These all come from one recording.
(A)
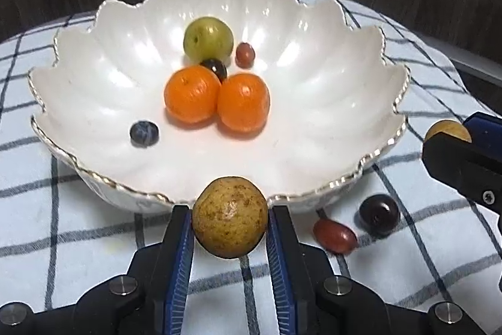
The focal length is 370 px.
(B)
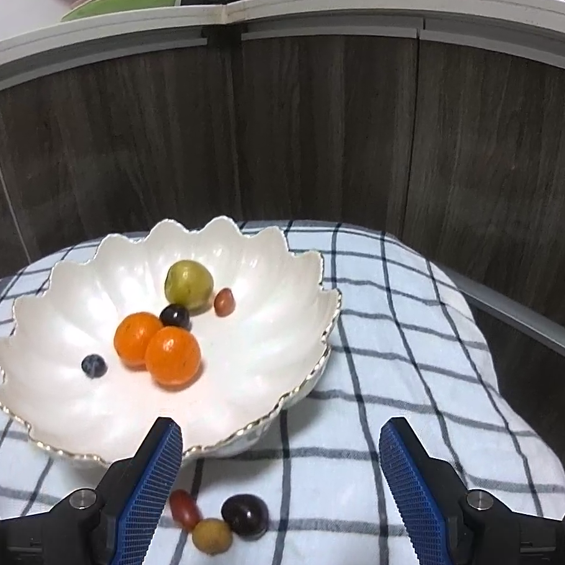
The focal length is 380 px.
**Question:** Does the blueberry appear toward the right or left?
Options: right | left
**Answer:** left

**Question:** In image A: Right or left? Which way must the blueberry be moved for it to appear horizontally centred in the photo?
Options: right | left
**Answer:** right

